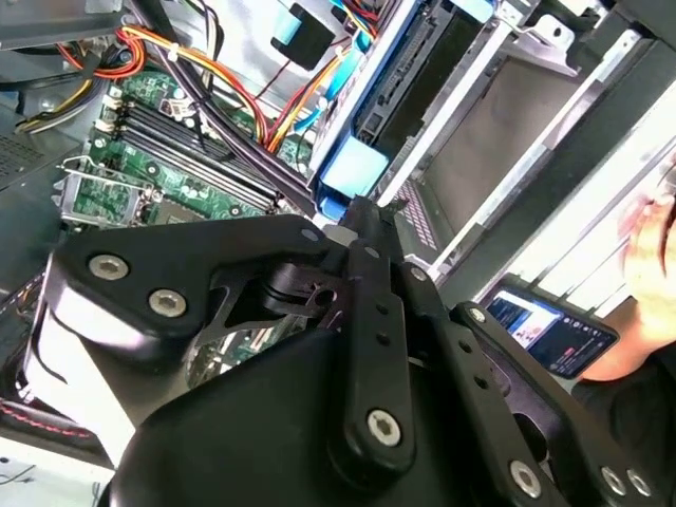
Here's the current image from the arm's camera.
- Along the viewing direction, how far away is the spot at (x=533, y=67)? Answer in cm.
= 24.7
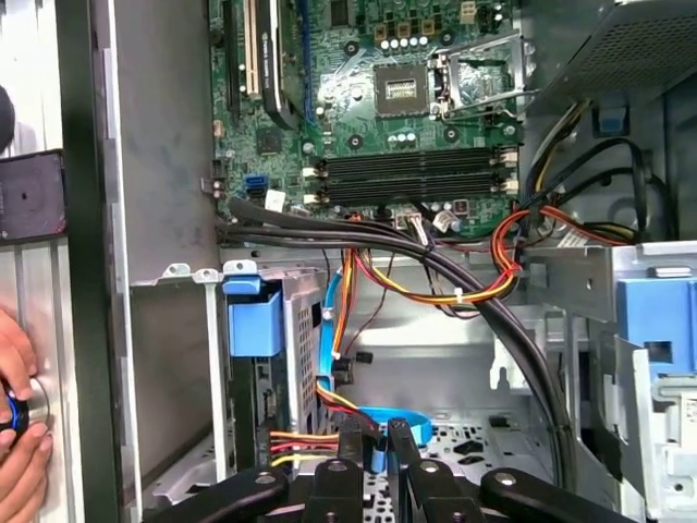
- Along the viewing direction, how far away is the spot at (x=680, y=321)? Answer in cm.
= 17.2
